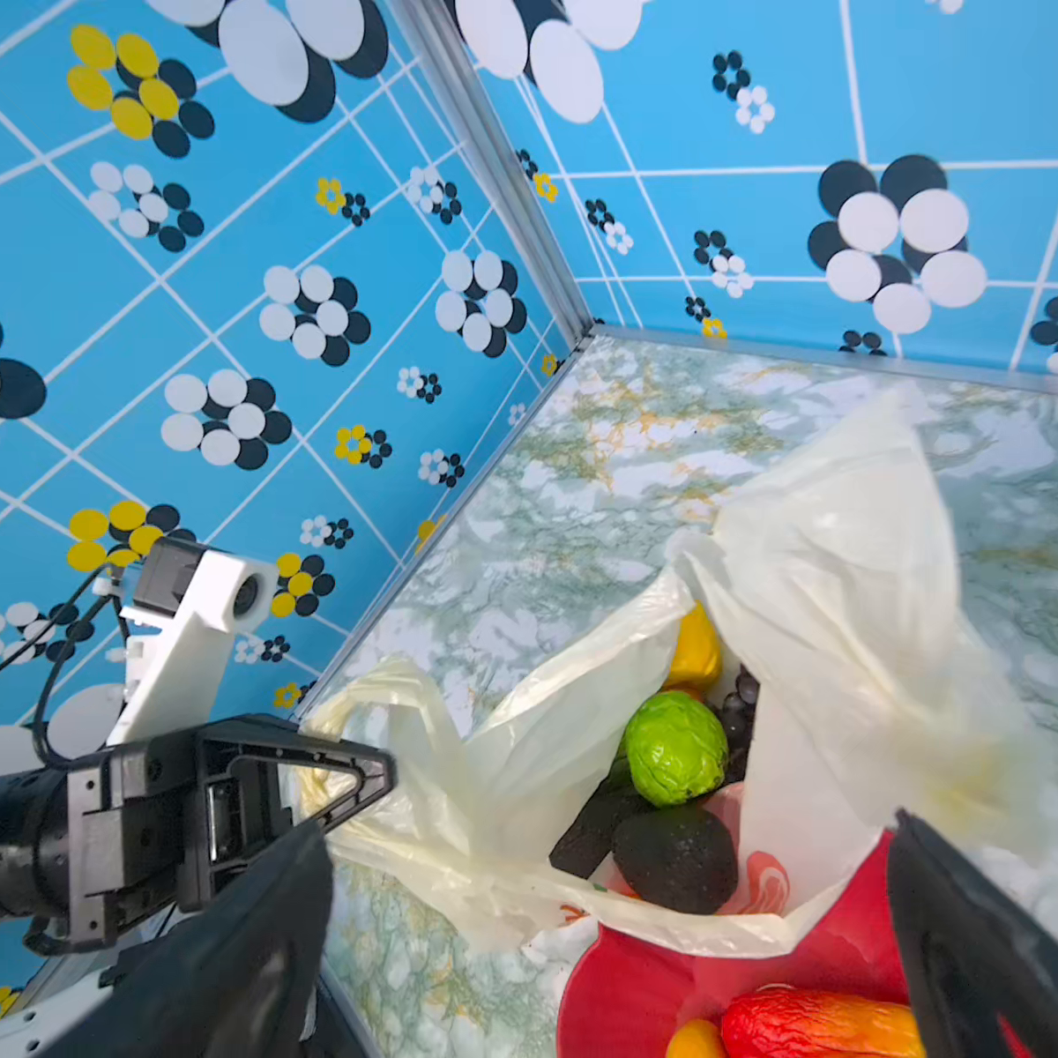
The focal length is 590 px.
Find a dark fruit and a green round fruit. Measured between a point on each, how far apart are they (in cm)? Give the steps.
Dark fruit: pixel (673, 846), depth ≈ 35.7 cm
Green round fruit: pixel (673, 740), depth ≈ 39.3 cm
Gap in the image plane ≈ 4.8 cm
Depth gap = 39.3 - 35.7 = 3.6 cm
Straight-line distance = sqrt(gap in the image plane^2 + depth gap^2) = sqrt(4.8^2 + 3.6^2) = 6.0 cm
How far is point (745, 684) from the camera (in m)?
0.44
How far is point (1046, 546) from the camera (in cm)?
45.2
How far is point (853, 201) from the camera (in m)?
0.55
